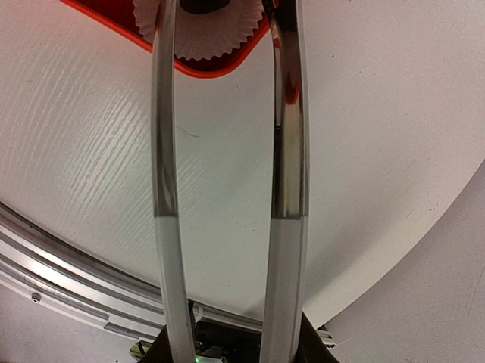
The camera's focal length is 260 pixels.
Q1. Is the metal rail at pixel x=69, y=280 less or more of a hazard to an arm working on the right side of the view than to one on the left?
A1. less

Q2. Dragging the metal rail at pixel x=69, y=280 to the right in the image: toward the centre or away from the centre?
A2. toward the centre

